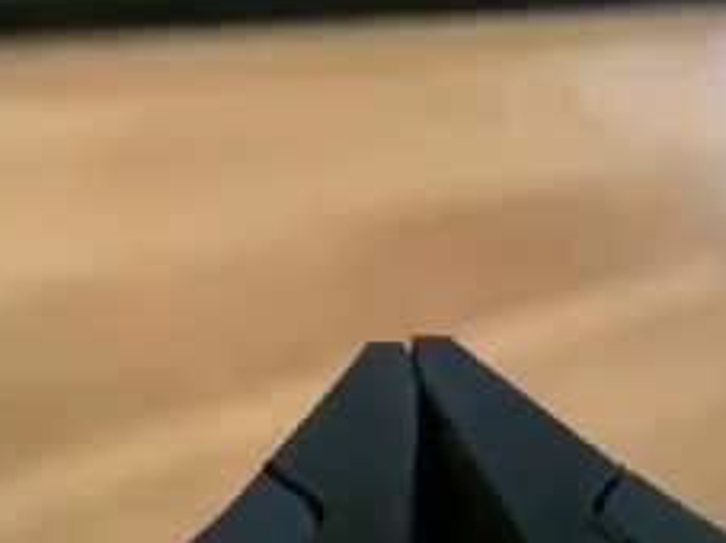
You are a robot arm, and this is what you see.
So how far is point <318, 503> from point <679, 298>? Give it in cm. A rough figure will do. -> Approximately 30cm
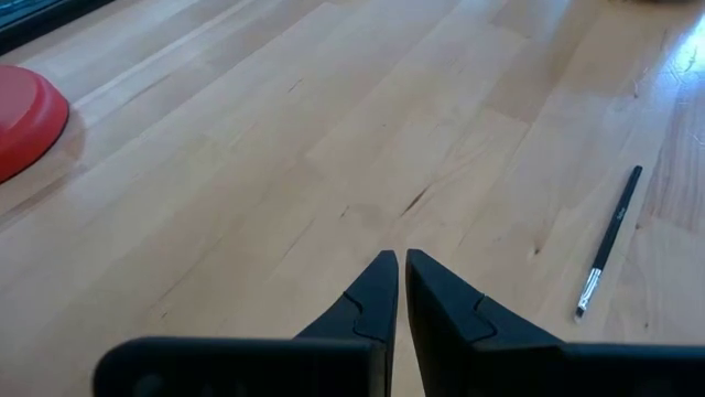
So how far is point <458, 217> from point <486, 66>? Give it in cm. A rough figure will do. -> Approximately 18cm
